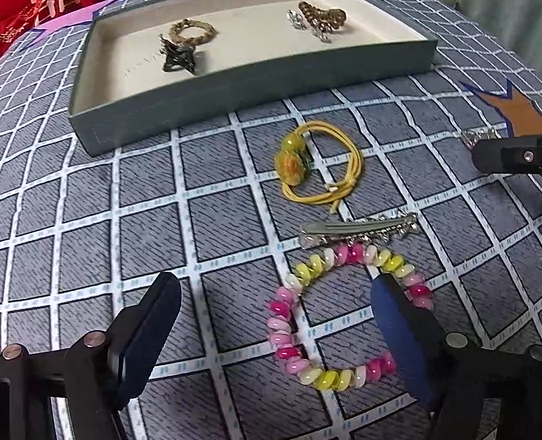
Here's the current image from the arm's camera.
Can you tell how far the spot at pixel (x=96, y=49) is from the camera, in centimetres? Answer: approx. 24.0 cm
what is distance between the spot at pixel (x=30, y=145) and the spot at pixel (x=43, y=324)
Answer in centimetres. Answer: approx. 15.1 cm
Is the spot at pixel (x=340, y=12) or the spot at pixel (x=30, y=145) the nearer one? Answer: the spot at pixel (x=30, y=145)
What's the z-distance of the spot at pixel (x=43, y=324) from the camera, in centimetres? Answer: approx. 11.9 cm
